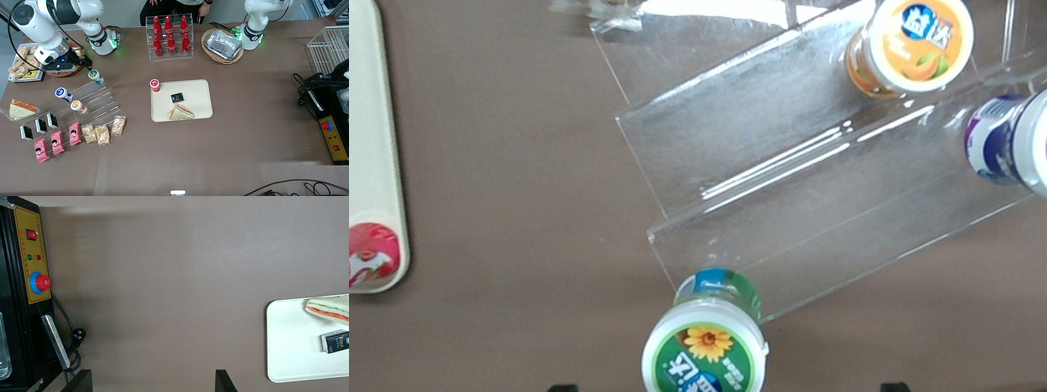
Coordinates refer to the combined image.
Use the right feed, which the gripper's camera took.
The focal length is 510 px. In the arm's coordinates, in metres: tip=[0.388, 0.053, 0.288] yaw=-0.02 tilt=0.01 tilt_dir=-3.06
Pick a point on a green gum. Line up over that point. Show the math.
Green gum: at (703, 359)
Where the gripper would land: (747, 312)
Gap right in the picture ≈ -0.020 m
Gap up in the picture ≈ -0.019 m
Picture right, in the arm's axes = (cos(yaw), sin(yaw)) = (cos(-0.02), sin(-0.02)) = (1.000, -0.020)
Picture up, in the arm's axes = (-sin(yaw), cos(yaw)) = (0.020, 1.000)
Move = gap right · picture right + gap up · picture up = -0.020 · (1.000, -0.020) + (-0.019) · (0.020, 1.000) = (-0.020, -0.019) m
New position = tip + move = (0.388, 0.053) + (-0.020, -0.019) = (0.368, 0.034) m
Length of the move = √((-0.020)² + (-0.019)²) = 0.028 m
Already lined up (within 0.02 m)? 0.028 ≥ 0.02, so no
